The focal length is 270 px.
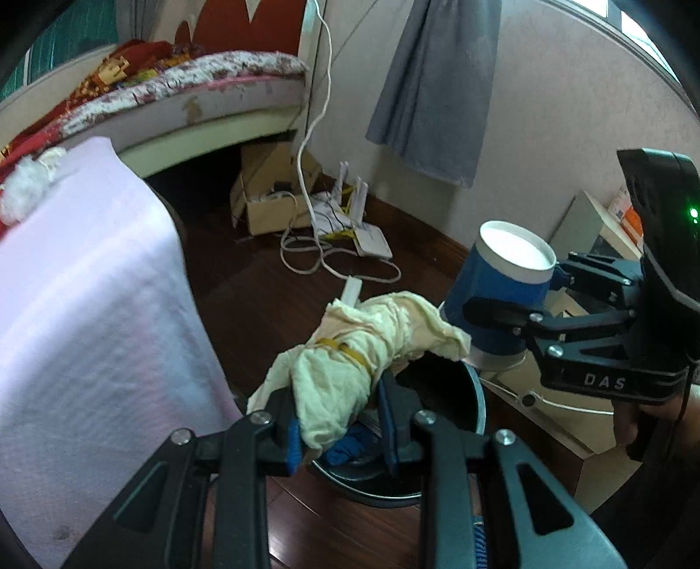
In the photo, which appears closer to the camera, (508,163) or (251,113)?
(508,163)

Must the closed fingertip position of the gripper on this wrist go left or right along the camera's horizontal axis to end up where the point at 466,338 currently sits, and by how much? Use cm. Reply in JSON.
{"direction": "right", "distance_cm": 6.2}

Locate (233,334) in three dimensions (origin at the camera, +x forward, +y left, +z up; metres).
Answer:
(0.569, 0.246, -0.080)

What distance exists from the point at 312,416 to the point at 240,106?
85.2 cm

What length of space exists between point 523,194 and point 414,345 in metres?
0.71

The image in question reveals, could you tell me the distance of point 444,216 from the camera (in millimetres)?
782

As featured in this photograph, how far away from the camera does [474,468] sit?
0.206 ft

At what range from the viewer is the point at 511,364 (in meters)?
0.16

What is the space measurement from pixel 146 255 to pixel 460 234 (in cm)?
84.0

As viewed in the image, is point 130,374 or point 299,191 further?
point 299,191

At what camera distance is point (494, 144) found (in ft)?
1.79

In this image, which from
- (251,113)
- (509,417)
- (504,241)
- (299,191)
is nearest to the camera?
(504,241)

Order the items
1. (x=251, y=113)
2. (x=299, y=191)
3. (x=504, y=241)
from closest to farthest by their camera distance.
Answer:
(x=504, y=241) < (x=251, y=113) < (x=299, y=191)

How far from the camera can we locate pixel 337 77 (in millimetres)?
686

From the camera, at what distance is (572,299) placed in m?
0.32

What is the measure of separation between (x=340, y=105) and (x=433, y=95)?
44.5 centimetres

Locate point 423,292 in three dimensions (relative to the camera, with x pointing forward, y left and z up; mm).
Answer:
(738, -232, 19)

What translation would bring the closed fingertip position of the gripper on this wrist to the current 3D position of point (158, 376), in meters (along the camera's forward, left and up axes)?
(0.023, 0.131, -0.020)

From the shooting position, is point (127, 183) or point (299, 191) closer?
point (127, 183)

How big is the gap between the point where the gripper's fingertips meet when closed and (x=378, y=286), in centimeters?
60.9

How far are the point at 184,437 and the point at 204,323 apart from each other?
0.58 m

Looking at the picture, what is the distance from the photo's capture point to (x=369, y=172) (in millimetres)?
862

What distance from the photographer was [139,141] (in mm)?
429

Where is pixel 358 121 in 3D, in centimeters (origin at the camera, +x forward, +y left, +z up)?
(75.8, -5.5, 59.8)

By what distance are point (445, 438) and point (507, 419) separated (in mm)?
634

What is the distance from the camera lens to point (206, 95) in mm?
492

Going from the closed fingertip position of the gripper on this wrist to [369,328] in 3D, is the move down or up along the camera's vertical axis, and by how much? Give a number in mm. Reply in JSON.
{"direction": "up", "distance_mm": 22}
